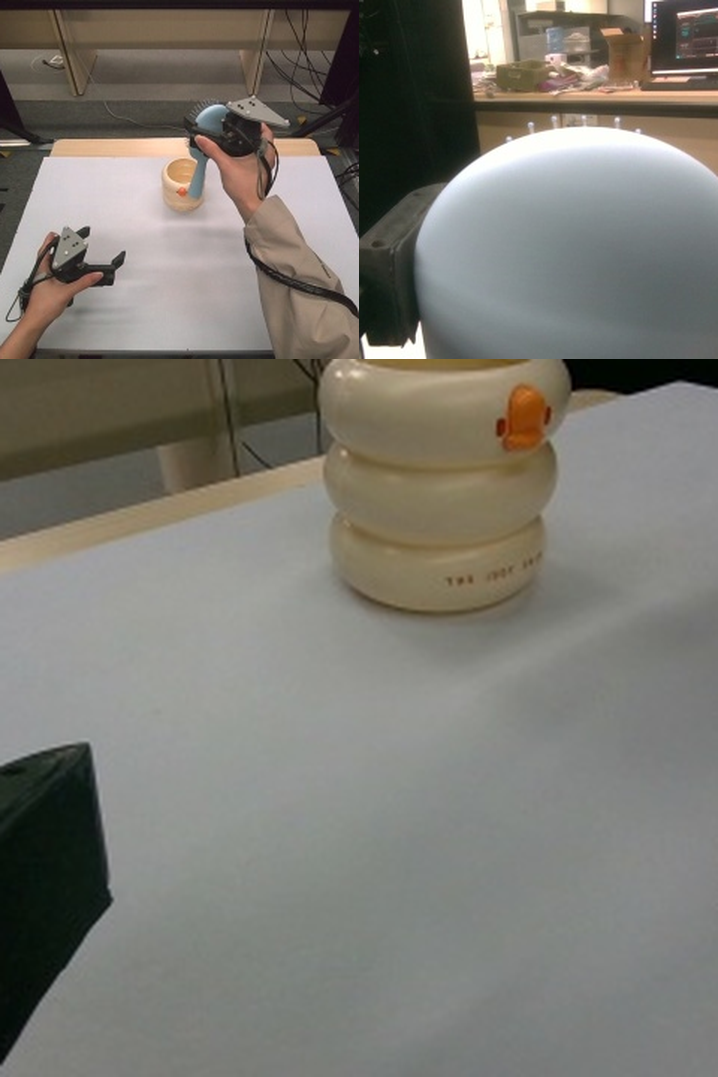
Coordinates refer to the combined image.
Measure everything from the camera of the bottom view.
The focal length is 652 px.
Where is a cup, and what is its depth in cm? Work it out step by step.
Location: (437, 495)
Opposite edges: (327, 486), (554, 486)
Apparent size = 554 - 327 = 227 px
True size ≈ 9.8 cm
Depth = focal length × true size / apparent size = 652 × 9.8 / 227 = 28.1 cm
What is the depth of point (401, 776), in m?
0.226
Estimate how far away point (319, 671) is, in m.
0.274
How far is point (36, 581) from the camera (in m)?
0.338
